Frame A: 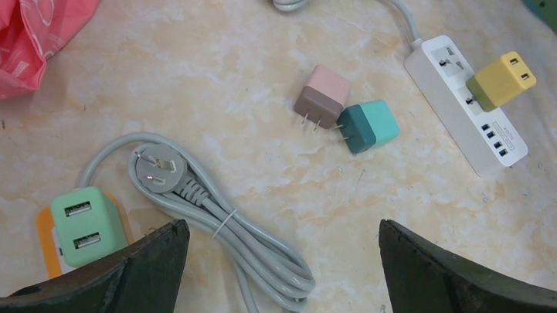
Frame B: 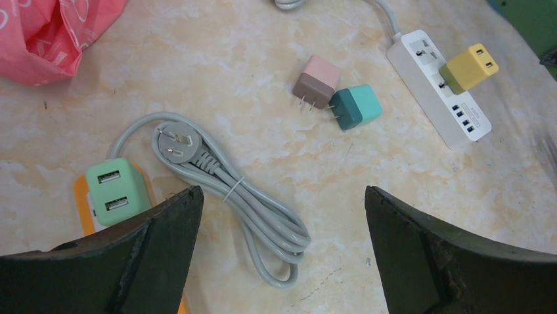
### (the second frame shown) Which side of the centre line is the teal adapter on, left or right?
left

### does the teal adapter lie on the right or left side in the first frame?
left

